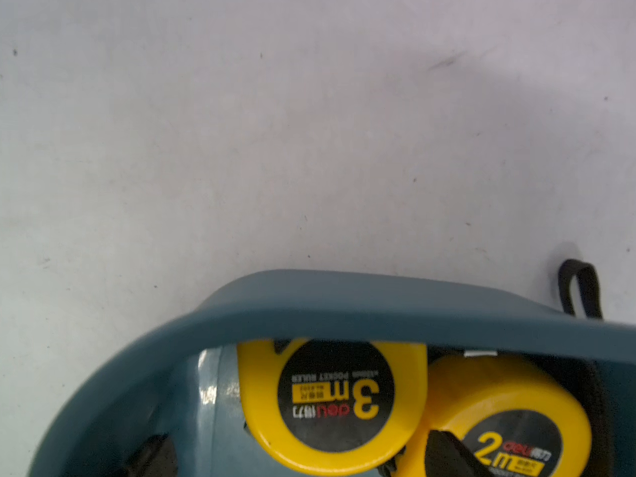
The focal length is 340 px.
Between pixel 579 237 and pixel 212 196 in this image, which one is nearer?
pixel 212 196

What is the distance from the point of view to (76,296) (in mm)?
107

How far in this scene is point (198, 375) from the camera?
118mm

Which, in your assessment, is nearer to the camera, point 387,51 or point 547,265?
point 387,51

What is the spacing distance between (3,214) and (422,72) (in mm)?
138

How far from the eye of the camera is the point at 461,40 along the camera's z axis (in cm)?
10.9

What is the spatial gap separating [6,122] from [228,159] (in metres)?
0.07

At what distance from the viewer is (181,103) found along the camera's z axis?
3.97 inches

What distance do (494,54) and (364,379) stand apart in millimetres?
100

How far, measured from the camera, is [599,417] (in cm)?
11.7

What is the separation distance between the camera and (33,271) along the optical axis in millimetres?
104

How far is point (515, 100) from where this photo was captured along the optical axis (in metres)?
0.12

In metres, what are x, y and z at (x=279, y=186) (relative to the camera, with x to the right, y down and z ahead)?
(-0.013, -0.016, 0.110)

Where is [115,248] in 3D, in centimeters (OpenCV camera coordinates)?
(-6.7, 0.3, 10.6)

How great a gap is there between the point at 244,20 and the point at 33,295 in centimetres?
10.8

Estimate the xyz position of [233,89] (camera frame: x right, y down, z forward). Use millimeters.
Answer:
(-26, -42, 102)

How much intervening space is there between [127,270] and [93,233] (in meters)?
0.01

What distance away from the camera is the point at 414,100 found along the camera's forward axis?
110 mm

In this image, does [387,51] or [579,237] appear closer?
[387,51]

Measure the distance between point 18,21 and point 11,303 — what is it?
8.2cm

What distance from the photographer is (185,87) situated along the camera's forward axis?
0.329 ft
